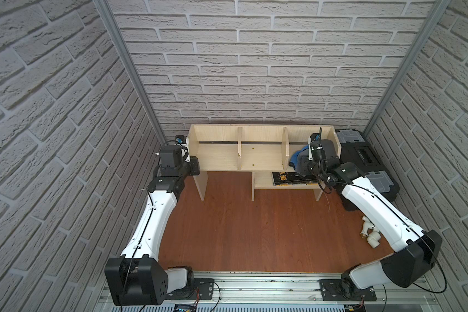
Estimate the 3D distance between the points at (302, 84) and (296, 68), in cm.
8.9
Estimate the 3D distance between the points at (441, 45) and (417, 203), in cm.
58.8
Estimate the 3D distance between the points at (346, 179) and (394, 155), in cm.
60.6
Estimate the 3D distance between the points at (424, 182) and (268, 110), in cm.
74.6
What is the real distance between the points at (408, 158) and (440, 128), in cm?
18.1
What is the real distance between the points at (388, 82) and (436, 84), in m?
0.24
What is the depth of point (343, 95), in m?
1.00
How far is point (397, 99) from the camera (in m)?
0.94
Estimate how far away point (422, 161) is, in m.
0.79
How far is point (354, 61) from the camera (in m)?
0.87
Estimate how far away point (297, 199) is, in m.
1.01
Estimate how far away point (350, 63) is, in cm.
87.9
